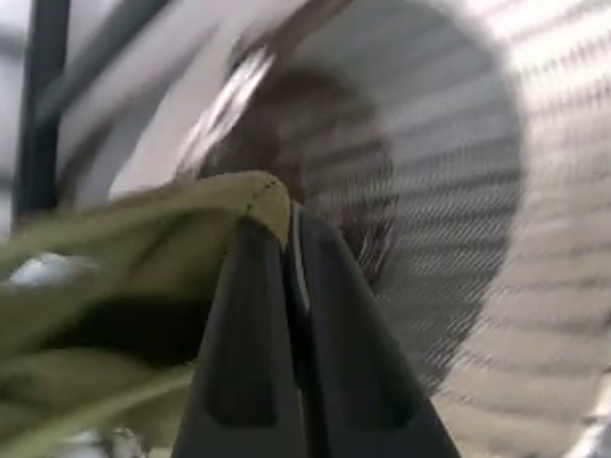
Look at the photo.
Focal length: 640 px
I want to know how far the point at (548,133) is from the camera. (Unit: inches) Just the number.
23.9
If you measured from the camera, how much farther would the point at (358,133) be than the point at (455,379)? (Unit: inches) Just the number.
8.3
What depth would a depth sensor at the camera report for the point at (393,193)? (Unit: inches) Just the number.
29.0
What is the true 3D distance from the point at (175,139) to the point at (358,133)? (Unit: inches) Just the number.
18.6
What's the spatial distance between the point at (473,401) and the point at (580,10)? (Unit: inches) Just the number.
12.5
